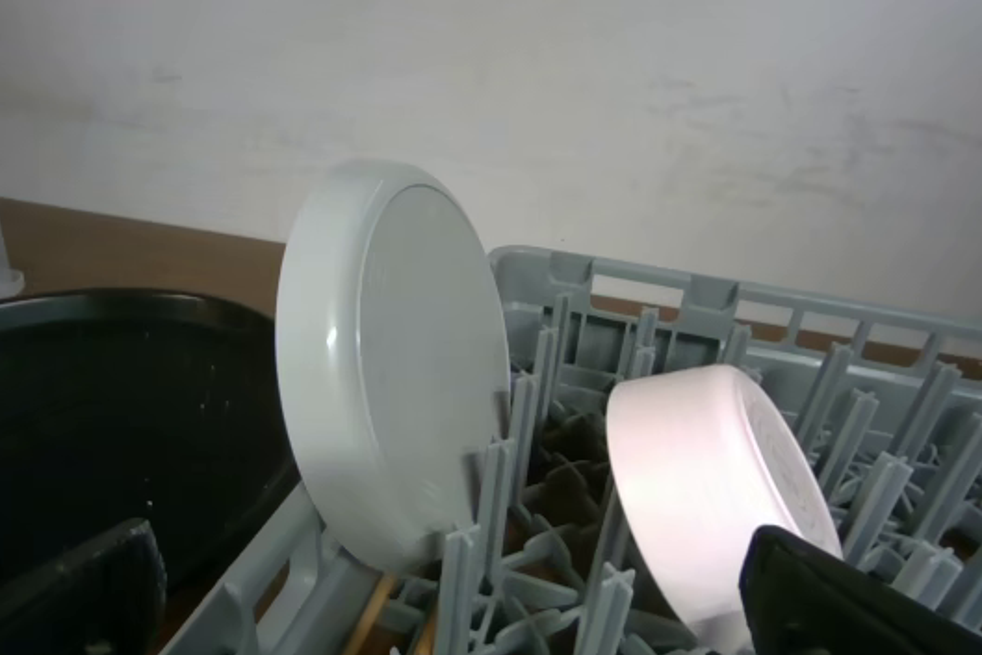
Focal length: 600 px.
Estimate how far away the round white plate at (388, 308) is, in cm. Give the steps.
Physical size ≈ 15.2 cm
Edges: (392, 164), (392, 570)
Size in pixels = 570 − 164 = 406 px
Depth = focal length × physical size / size in pixels = 600 × 15.2 / 406 = 22.5 cm
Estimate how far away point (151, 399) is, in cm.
41.3
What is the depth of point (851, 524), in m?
0.28
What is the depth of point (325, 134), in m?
0.63
